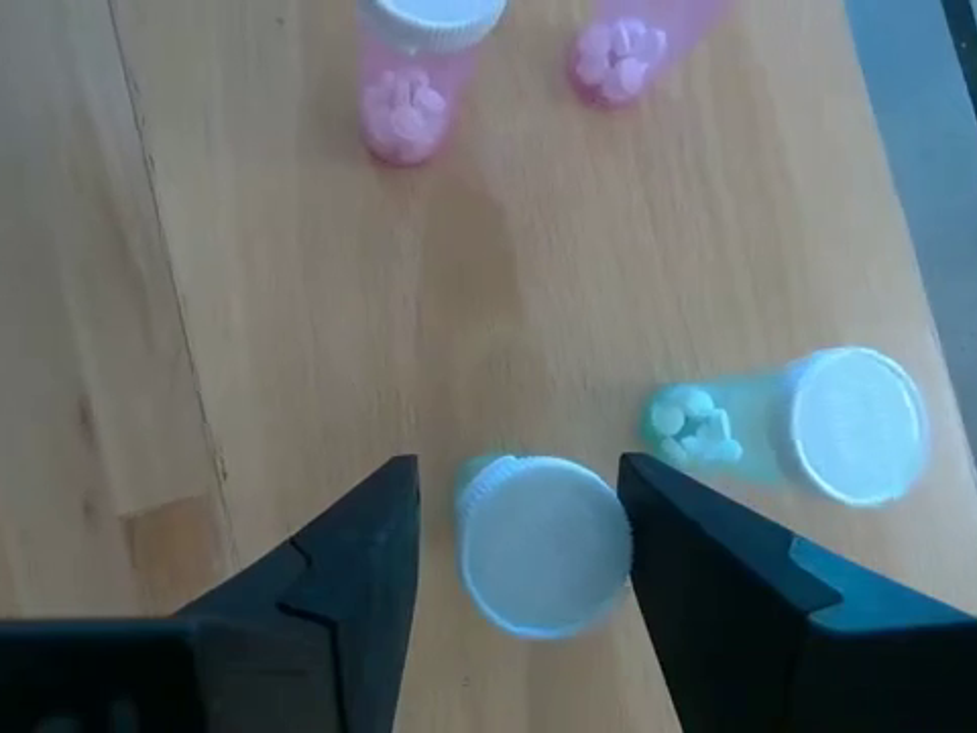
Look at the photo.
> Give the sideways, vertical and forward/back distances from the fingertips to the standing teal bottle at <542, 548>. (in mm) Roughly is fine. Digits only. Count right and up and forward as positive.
(+0, -2, -16)
